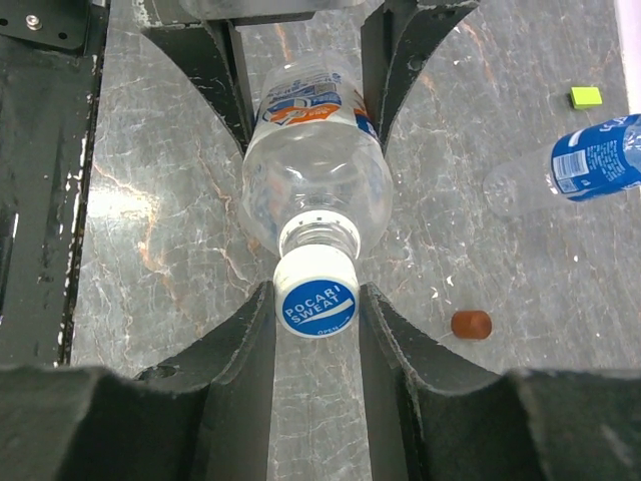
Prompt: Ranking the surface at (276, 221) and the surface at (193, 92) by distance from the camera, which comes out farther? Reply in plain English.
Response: Of the pair the surface at (276, 221) and the surface at (193, 92), the one farther out is the surface at (193, 92).

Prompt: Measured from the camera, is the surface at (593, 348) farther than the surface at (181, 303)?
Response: Yep

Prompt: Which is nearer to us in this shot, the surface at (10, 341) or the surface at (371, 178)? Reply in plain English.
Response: When the surface at (10, 341) and the surface at (371, 178) are compared by distance to the camera, the closer is the surface at (371, 178).

